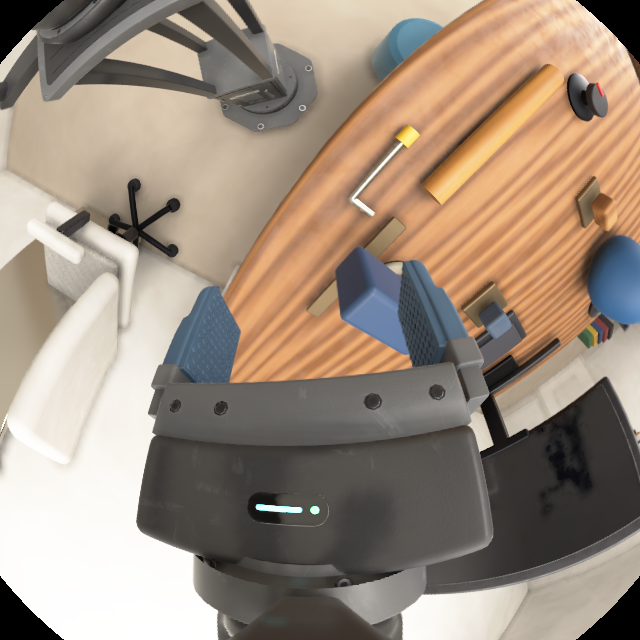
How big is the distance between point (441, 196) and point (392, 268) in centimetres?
14.2

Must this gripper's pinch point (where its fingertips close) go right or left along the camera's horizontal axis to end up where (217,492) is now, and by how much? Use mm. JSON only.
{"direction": "left", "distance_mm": 21}

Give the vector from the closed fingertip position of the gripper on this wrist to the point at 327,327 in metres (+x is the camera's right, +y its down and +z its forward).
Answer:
(0.019, 0.026, 0.352)

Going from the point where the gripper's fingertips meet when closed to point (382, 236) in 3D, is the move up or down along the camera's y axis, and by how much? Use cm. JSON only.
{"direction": "up", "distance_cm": 11.1}

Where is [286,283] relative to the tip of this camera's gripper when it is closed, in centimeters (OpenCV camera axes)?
(-5.2, -5.1, 28.0)

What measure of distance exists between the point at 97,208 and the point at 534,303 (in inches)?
75.48

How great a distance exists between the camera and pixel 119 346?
743mm

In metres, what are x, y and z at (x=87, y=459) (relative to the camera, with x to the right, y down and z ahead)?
(-0.730, 0.438, 0.436)

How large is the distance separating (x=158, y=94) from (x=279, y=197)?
2.590ft

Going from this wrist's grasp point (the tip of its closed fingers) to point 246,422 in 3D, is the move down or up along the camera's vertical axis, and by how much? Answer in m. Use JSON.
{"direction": "down", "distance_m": 0.039}

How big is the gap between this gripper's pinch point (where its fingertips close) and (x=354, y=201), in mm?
235

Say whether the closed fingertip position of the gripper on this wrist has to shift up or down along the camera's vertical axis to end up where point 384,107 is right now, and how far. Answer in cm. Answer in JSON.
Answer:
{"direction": "up", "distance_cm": 25.6}

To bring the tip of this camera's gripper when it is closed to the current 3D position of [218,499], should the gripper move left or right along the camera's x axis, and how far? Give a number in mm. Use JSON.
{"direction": "left", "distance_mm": 20}

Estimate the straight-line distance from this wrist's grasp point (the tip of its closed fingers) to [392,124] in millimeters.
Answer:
280

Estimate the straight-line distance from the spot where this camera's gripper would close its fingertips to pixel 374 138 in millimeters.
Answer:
265

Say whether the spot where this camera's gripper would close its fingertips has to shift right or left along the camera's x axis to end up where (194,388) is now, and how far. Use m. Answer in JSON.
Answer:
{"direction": "left", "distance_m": 0.036}

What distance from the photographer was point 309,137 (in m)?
0.808

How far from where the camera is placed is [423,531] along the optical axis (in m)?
0.036

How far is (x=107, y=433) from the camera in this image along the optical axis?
0.539 meters

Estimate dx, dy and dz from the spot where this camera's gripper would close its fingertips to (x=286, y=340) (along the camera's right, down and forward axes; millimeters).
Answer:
(-65, 53, 376)
